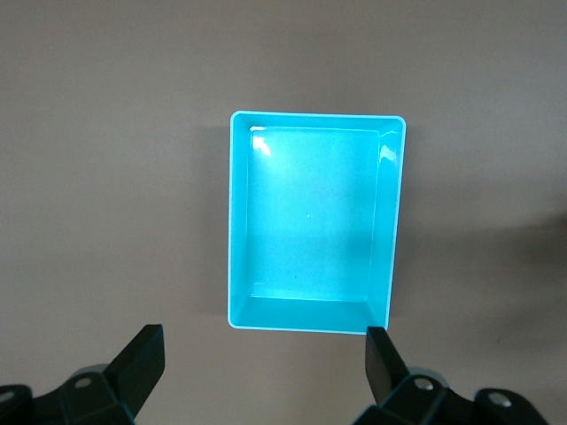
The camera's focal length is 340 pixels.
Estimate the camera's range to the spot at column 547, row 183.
The camera sees the spot at column 547, row 183 at a depth of 573 mm.
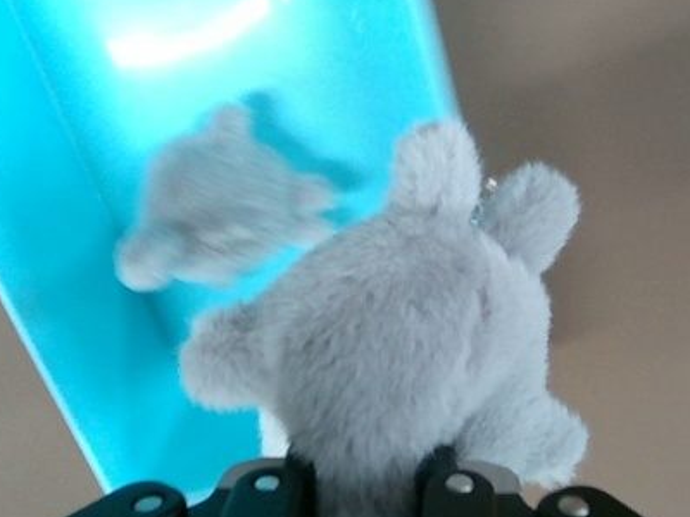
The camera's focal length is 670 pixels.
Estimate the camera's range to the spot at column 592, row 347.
The camera sees the spot at column 592, row 347 at a depth of 447 mm.
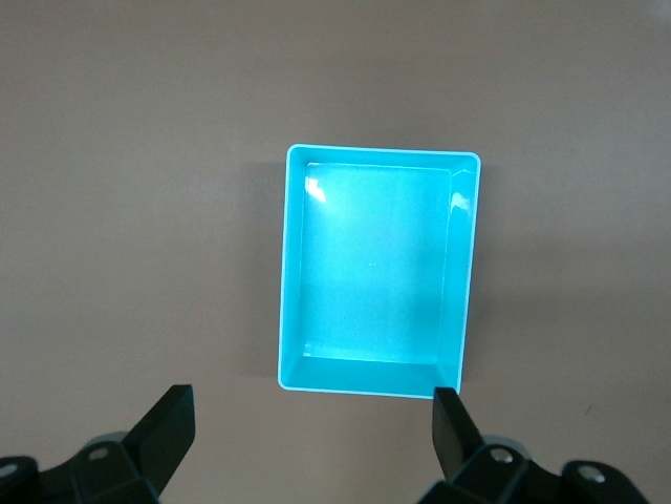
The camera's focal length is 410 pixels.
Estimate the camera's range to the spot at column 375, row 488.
The camera sees the spot at column 375, row 488 at a depth of 662 mm.
